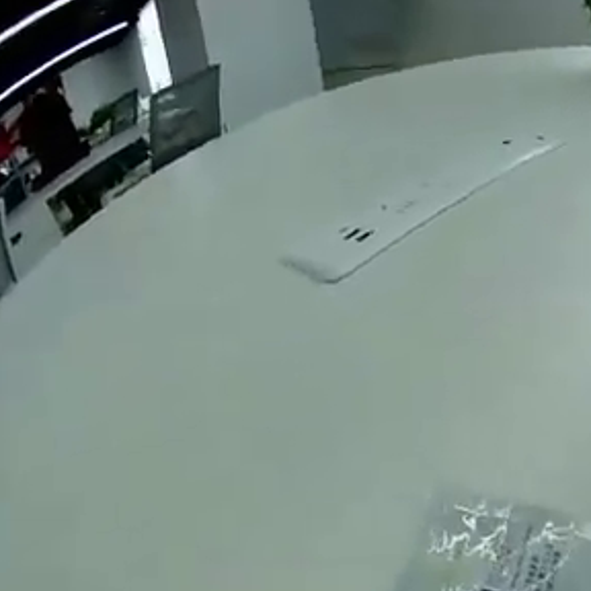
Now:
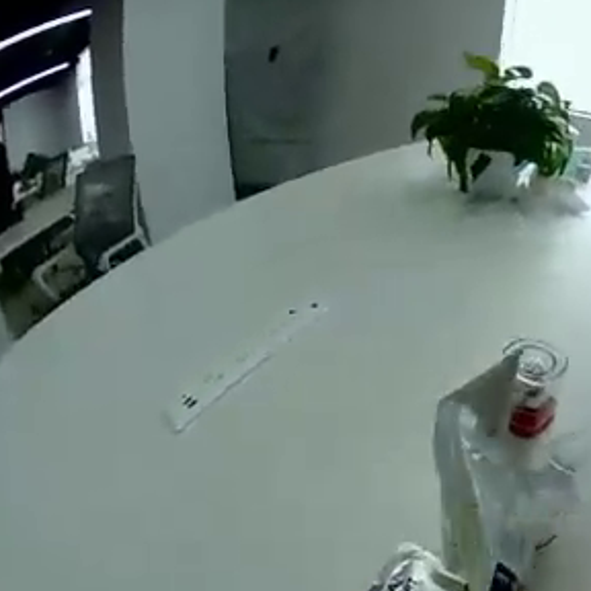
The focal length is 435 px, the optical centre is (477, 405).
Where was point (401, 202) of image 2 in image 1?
[574, 78]
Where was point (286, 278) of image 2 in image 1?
[471, 119]
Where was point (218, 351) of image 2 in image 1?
[394, 181]
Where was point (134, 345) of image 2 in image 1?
[238, 194]
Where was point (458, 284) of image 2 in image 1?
out of view
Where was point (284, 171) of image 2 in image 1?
hidden
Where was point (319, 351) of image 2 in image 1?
[576, 183]
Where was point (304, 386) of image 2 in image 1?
[580, 219]
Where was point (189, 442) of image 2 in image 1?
[366, 294]
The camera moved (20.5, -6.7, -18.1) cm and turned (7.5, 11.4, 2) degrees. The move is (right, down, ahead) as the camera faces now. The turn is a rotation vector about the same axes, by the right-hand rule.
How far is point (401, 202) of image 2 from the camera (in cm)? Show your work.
Same point in image 1: (574, 78)
Lens distortion: too large to triangulate
Depth by eye ~ 92.3 cm
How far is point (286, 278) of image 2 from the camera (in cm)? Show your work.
Same point in image 1: (471, 119)
Lens distortion: too large to triangulate
Depth by eye ~ 63.8 cm
